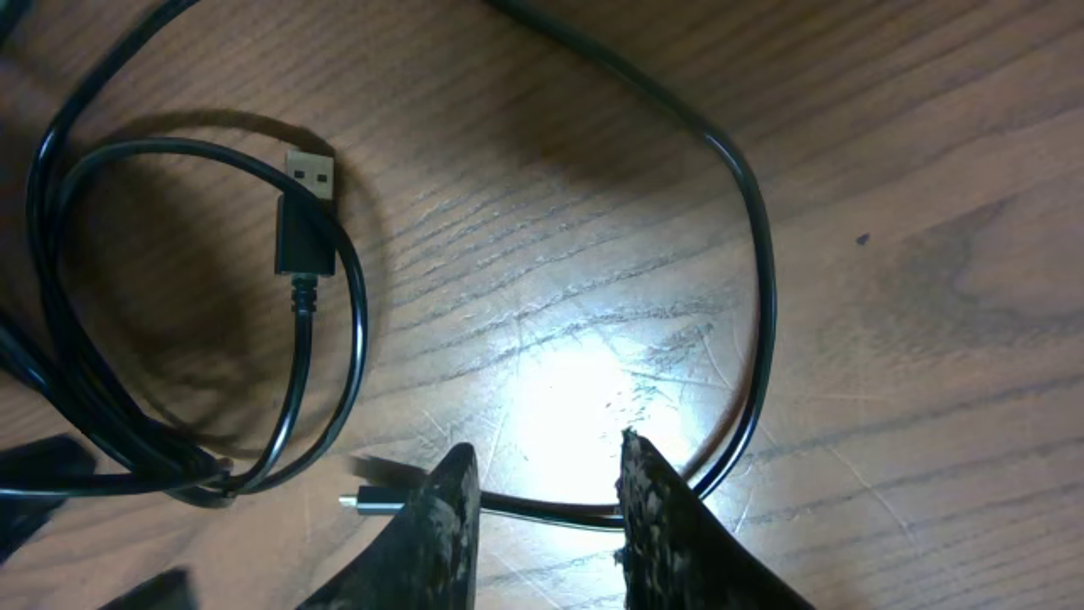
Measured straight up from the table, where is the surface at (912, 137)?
Its height is 0.0 centimeters.
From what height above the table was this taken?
The camera is at 15.1 centimeters.
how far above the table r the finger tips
The tips are 7.1 centimeters up.
